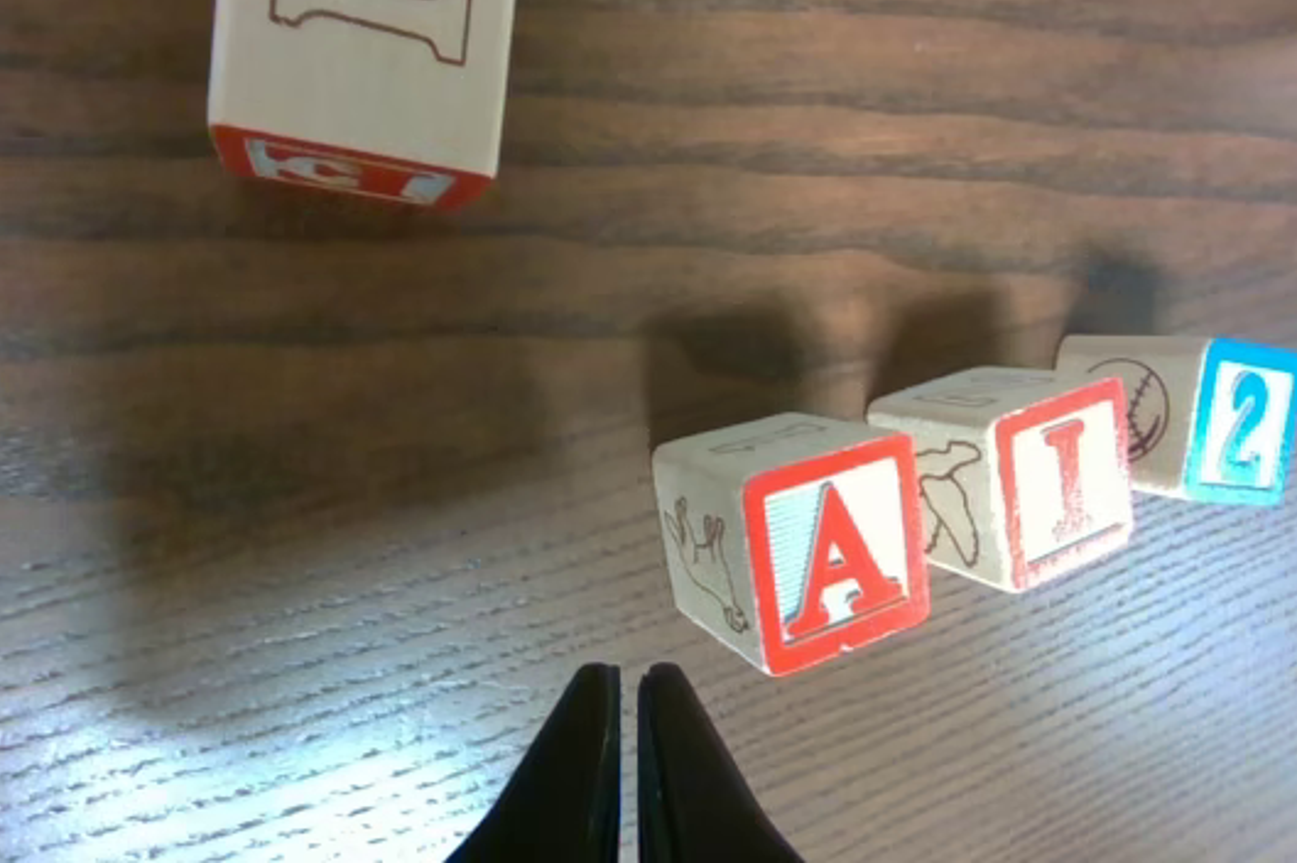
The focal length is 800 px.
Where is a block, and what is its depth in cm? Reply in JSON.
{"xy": [783, 486], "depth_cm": 10.8}
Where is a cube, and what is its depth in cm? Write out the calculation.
Location: (1214, 388)
Edges: (1171, 496), (1183, 338)
Span in the image = sqrt((1183 - 1171)**2 + (496 - 338)**2) = 158 px
True span ~ 2.8 cm
Depth = focal length * true span / span in the image = 800 * 2.8 / 158 = 14.2 cm
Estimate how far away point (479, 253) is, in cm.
11.9
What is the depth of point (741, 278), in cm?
13.6
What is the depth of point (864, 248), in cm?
14.5
